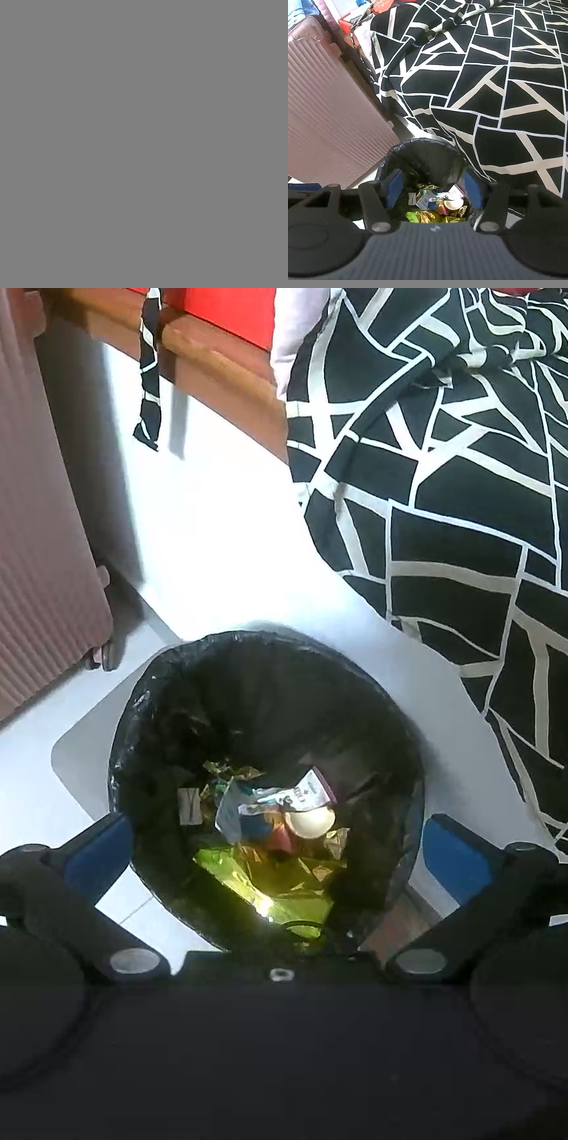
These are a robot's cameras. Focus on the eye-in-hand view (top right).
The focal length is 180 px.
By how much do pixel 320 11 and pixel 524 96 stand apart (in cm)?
64.3

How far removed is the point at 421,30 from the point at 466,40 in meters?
0.079

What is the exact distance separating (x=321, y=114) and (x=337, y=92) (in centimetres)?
9.8

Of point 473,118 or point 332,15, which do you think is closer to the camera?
point 473,118

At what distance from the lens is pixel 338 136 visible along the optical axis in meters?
0.665

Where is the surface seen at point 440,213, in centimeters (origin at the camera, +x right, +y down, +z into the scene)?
(3.7, 23.2, 55.5)

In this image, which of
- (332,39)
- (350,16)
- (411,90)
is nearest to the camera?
(411,90)

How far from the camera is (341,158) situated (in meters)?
0.753

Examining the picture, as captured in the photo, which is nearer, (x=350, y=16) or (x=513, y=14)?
(x=513, y=14)

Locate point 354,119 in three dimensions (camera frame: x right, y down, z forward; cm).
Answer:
(-27.9, -7.6, 66.8)

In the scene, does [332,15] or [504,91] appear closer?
[504,91]

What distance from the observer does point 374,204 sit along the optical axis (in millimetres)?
73

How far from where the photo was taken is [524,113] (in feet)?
0.634

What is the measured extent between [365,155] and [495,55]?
73.5cm

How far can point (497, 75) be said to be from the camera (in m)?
0.227

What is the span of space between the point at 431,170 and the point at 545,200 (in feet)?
1.759

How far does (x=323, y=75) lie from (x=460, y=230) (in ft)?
1.907

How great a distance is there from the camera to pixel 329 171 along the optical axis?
2.485 ft

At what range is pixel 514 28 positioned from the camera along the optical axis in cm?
27.1

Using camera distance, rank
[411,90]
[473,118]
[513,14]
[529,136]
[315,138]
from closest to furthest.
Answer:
[529,136] < [473,118] < [411,90] < [513,14] < [315,138]

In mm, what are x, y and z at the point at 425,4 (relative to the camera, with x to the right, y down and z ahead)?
(-7, -247, 274)

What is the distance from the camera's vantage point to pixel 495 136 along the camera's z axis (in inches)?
7.60

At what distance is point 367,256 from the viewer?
1.74 inches
